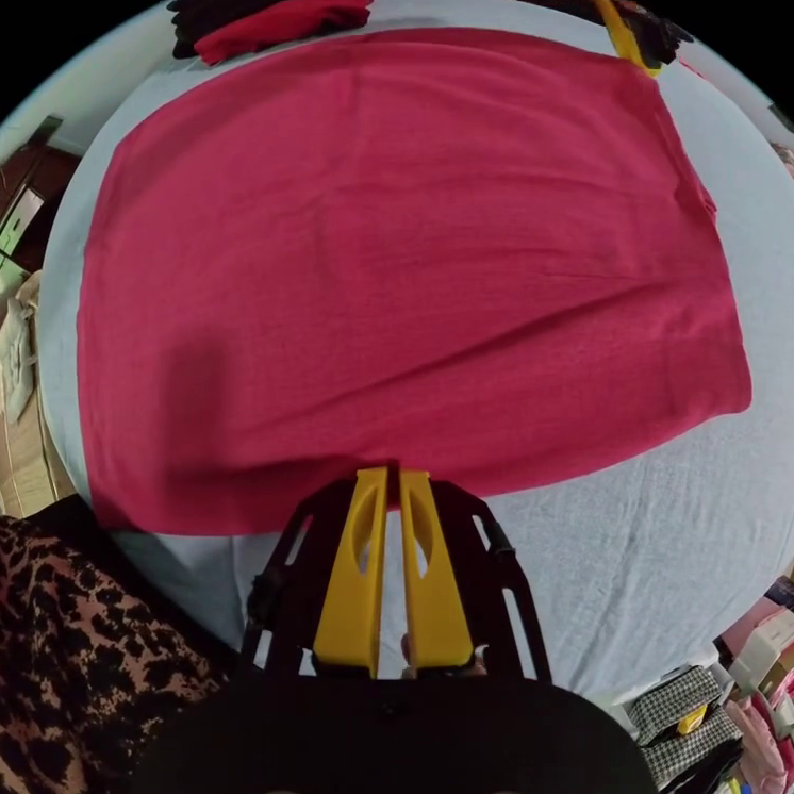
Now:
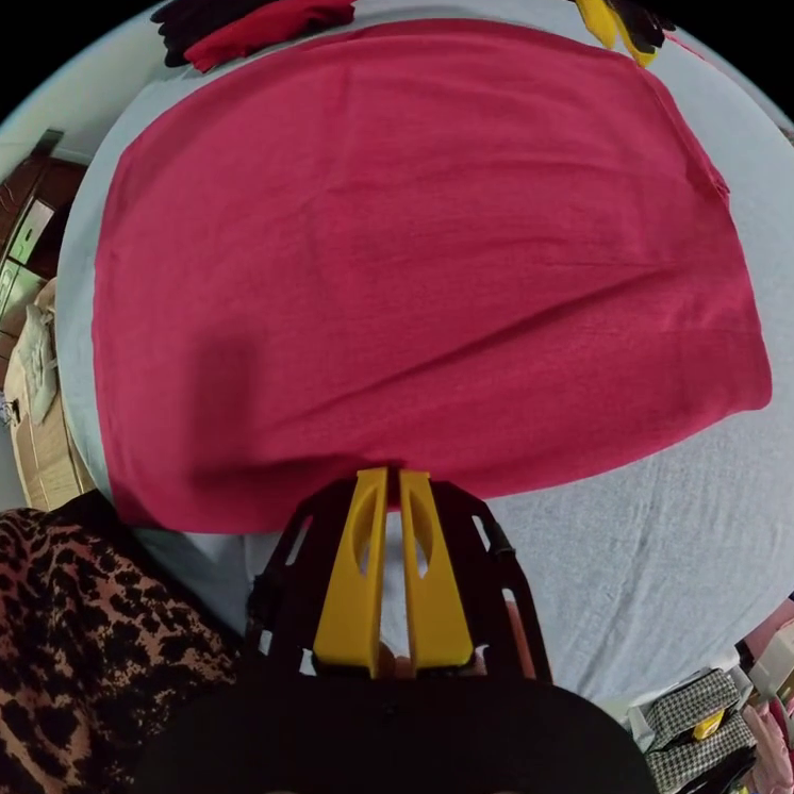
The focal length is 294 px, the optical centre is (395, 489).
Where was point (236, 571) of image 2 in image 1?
[225, 576]
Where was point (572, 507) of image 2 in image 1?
[566, 505]
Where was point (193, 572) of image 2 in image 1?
[177, 578]
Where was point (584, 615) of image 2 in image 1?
[577, 610]
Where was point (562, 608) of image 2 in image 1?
[556, 604]
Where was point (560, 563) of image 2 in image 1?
[555, 560]
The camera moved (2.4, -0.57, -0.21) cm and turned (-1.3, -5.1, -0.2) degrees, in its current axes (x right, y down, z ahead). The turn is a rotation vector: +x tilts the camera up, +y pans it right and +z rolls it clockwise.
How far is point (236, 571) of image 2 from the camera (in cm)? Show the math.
Match in image 1: (225, 576)
Lens distortion: too large to triangulate
Depth ≈ 33.9 cm
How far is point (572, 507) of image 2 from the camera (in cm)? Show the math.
Match in image 1: (566, 505)
Lens distortion: too large to triangulate
Depth ≈ 24.2 cm
